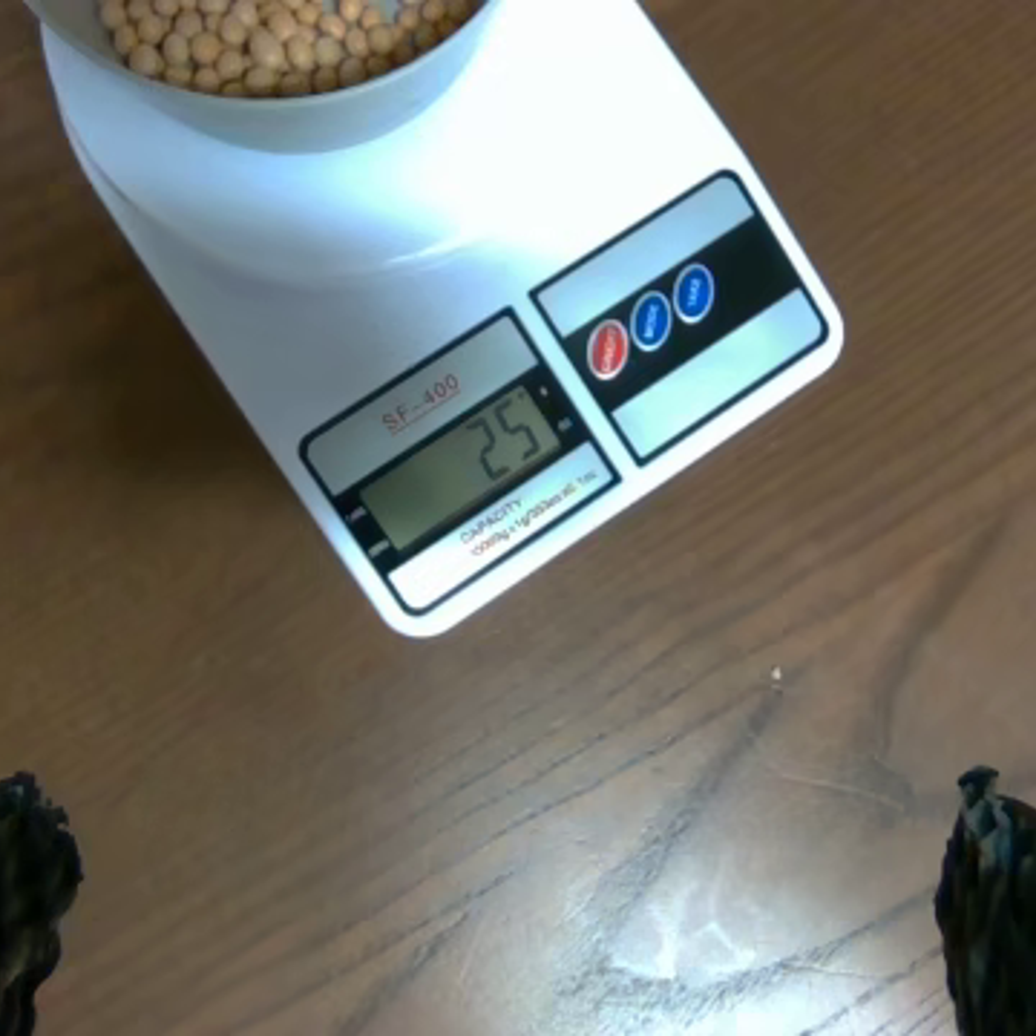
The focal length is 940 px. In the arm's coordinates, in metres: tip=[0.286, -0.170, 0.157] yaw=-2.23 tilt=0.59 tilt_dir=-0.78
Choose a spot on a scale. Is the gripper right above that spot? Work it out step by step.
Scale: pixel (447, 234)
Where the gripper would land: (463, 717)
Gap right in the image: about -0.007 m
Gap up in the image: about 0.124 m
Image right, in the arm's axes = (cos(yaw), sin(yaw)) = (cos(-2.23), sin(-2.23)) = (-0.612, -0.790)
Image up, in the arm's axes = (-sin(yaw), cos(yaw)) = (0.790, -0.612)
Move = gap right * image right + gap up * image up = -0.007 * (-0.612, -0.790) + 0.124 * (0.790, -0.612) = (0.102, -0.070) m
Target = tip + move = (0.286, -0.170) + (0.102, -0.070) = (0.388, -0.240) m
Distance to move = sqrt(0.102^2 + (-0.070)^2) = 0.124 m
Lined up (within 0.02 m)? 0.124 >= 0.02, so no
